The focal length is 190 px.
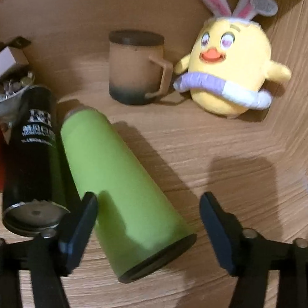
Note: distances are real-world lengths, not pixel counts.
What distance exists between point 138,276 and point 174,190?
0.364 ft

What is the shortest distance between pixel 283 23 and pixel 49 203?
1.365ft

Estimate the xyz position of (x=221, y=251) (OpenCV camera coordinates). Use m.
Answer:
(0.031, 0.045, 0.076)

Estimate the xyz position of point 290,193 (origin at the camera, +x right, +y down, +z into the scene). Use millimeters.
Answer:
(194, 58, 218)

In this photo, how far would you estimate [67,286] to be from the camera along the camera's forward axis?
0.12 meters

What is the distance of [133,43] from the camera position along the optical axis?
240 millimetres

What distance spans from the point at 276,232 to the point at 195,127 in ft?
0.64

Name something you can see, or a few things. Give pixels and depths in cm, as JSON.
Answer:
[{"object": "green cup", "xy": [124, 191], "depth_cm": 12.9}, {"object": "brown mug", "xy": [136, 69], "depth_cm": 26.5}, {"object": "black bottle", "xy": [33, 163], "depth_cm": 13.6}, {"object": "wooden bench", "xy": [149, 303], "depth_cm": 12.2}, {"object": "yellow chick plush", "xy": [230, 69], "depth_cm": 24.5}]

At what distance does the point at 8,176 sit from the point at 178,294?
17.5cm

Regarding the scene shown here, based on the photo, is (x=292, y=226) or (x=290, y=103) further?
(x=290, y=103)

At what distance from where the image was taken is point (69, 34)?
0.27 m

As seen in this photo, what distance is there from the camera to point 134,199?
0.13 meters

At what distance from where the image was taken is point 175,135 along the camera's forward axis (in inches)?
10.87

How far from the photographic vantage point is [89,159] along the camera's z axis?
0.493ft

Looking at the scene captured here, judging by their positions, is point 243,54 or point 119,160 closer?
point 119,160

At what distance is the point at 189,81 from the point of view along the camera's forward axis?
0.27 metres

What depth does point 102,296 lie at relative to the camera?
0.12m

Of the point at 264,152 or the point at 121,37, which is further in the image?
the point at 264,152
